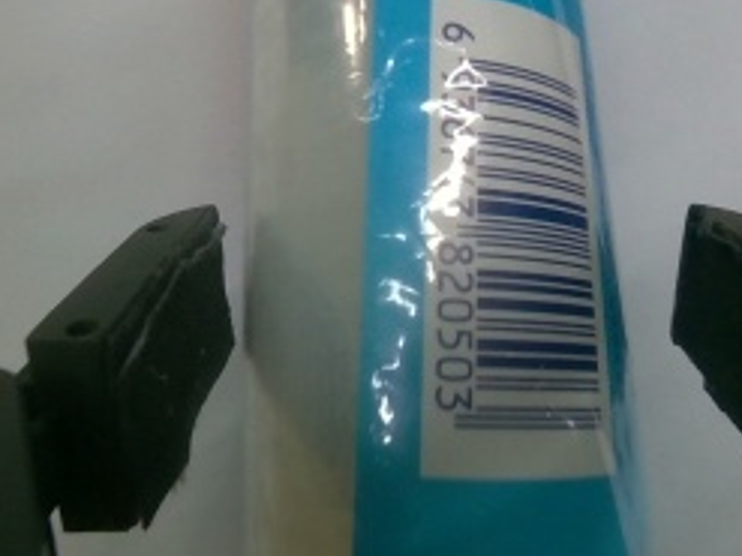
Q1. How about the white barcode label at (512, 347), does it exceed 1 centimetre across?
A1. Yep.

Q2. How long does the white barcode label at (512, 347) measure from end to end?
A2. 6.6 centimetres.

Q3. Estimate the distance between the camera and the white barcode label at (512, 347).
A3. 8.6 centimetres.

